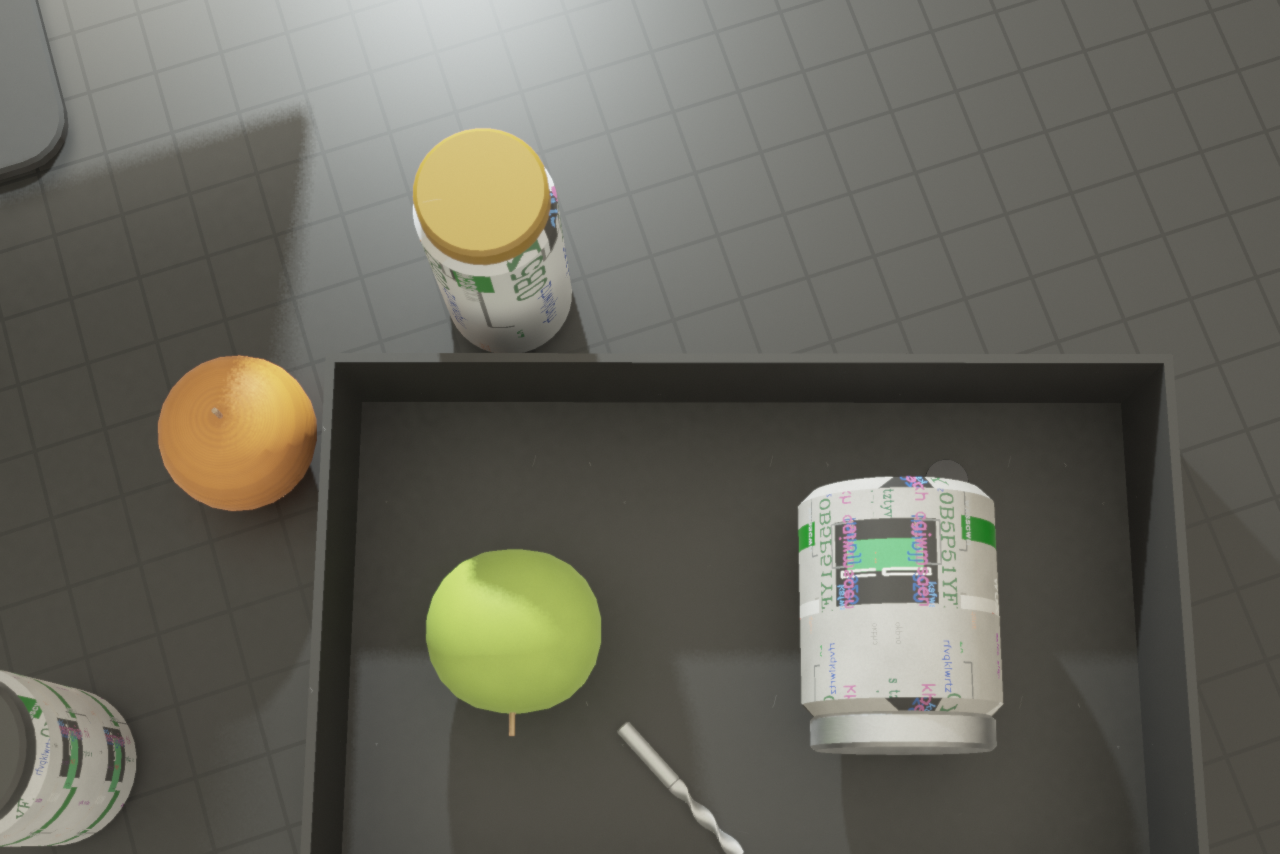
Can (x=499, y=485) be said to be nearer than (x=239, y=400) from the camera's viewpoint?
No

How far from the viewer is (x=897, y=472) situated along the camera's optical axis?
2.659 ft

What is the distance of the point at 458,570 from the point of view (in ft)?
2.438

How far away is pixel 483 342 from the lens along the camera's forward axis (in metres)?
0.811

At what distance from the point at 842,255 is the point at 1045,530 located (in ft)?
0.554

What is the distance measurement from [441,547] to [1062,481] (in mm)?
302

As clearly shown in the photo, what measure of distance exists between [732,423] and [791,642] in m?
0.110

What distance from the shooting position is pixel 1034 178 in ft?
2.784

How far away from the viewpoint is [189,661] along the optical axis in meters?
0.796

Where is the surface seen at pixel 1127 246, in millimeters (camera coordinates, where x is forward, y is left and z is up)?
(839, -245, 91)

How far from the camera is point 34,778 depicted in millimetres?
663

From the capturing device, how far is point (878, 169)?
0.851 m

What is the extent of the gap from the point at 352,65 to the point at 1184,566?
18.90 inches

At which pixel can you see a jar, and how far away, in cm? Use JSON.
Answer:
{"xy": [494, 239], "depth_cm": 69.1}

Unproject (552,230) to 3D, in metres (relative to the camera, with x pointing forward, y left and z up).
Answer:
(0.712, 0.037, 0.084)

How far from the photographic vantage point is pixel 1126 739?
30.68 inches

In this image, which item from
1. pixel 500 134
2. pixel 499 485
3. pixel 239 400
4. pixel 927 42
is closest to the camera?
pixel 500 134

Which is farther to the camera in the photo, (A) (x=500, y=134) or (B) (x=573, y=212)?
(B) (x=573, y=212)
